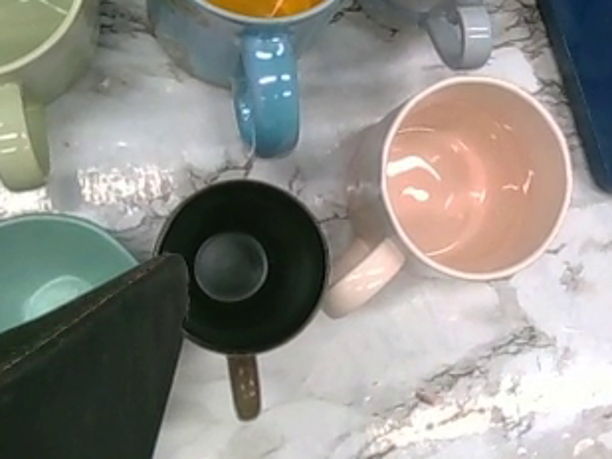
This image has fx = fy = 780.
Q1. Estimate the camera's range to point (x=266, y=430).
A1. About 39.3 centimeters.

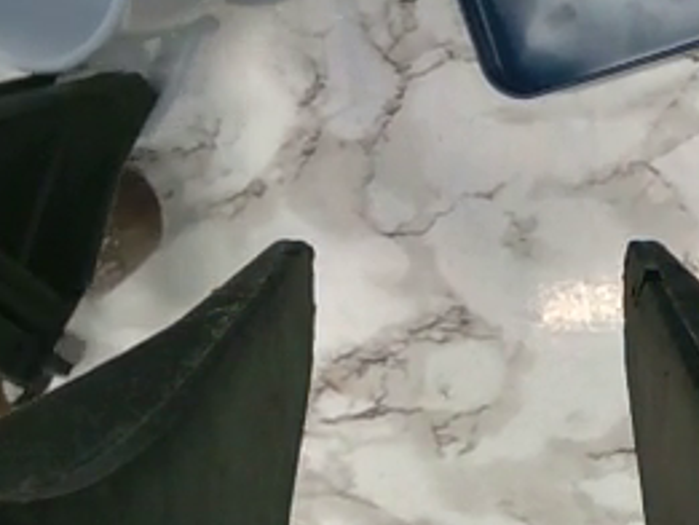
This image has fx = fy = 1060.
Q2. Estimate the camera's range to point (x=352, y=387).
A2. About 41.7 centimeters.

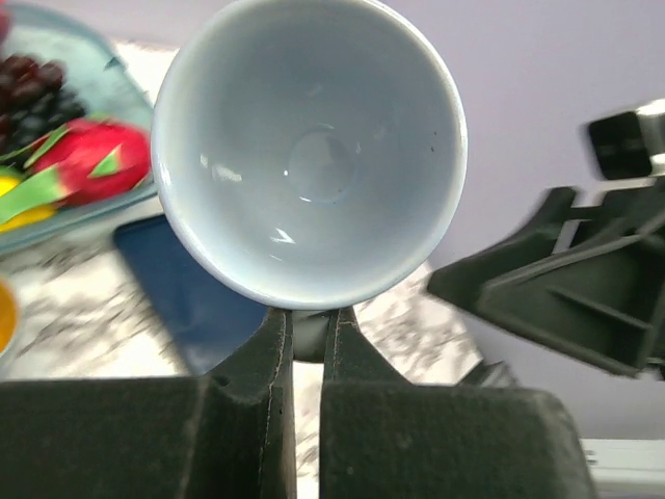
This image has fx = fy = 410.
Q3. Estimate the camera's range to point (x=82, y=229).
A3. About 44.4 centimeters.

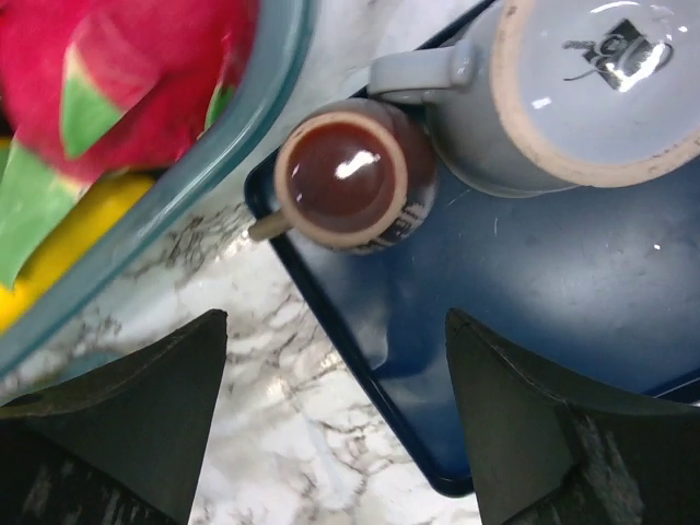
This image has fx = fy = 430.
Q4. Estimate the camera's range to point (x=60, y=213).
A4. About 17.8 centimeters.

